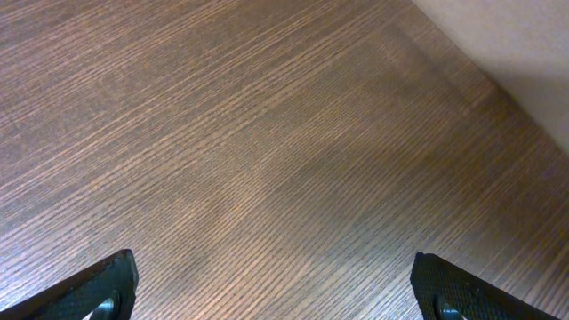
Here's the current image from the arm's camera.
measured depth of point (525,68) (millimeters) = 230
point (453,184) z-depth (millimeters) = 223
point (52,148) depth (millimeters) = 190
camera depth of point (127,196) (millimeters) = 188
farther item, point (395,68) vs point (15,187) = point (395,68)
